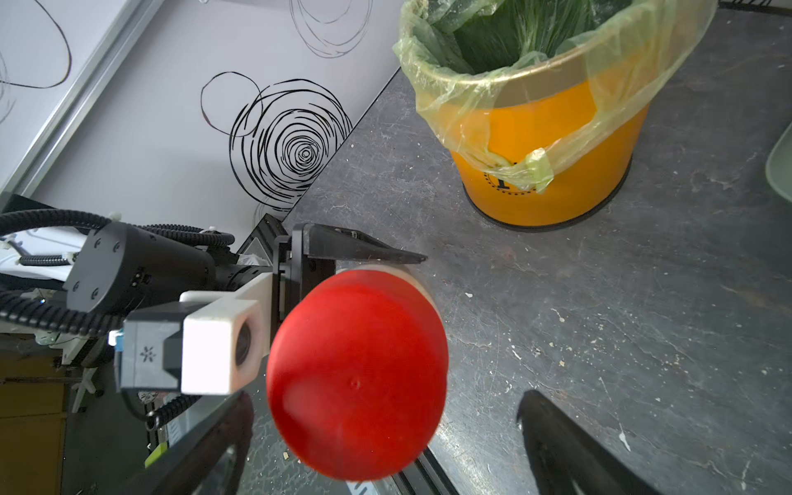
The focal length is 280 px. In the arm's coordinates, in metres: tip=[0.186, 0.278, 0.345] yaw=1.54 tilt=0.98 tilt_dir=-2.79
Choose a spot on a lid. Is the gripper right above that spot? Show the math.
Lid: pixel (355, 385)
Spot straight below the gripper: (389, 403)
Gap right in the image ≈ -0.008 m
Gap up in the image ≈ 0.005 m
Image right, in the arm's axes = (cos(yaw), sin(yaw)) = (cos(1.54), sin(1.54)) = (0.031, 1.000)
Image up, in the arm's axes = (-sin(yaw), cos(yaw)) = (-1.000, 0.031)
Move = gap right × image right + gap up × image up = -0.008 × (0.031, 1.000) + 0.005 × (-1.000, 0.031) = (-0.005, -0.008) m
Target = tip + move = (0.186, 0.278) + (-0.005, -0.008) = (0.181, 0.270) m
Distance to move = √((-0.005)² + (-0.008)²) = 0.009 m
Lined up (within 0.02 m)? 0.009 < 0.02, so yes
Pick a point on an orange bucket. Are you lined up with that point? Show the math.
Orange bucket: pixel (545, 150)
Spot straight below the gripper: (389, 403)
Gap right in the image ≈ 0.078 m
Gap up in the image ≈ 0.177 m
Image right, in the arm's axes = (cos(yaw), sin(yaw)) = (cos(1.54), sin(1.54)) = (0.031, 1.000)
Image up, in the arm's axes = (-sin(yaw), cos(yaw)) = (-1.000, 0.031)
Move = gap right × image right + gap up × image up = 0.078 × (0.031, 1.000) + 0.177 × (-1.000, 0.031) = (-0.175, 0.083) m
Target = tip + move = (0.186, 0.278) + (-0.175, 0.083) = (0.011, 0.361) m
Distance to move = √((-0.175)² + 0.083²) = 0.194 m
Lined up (within 0.02 m)? 0.194 ≥ 0.02, so no
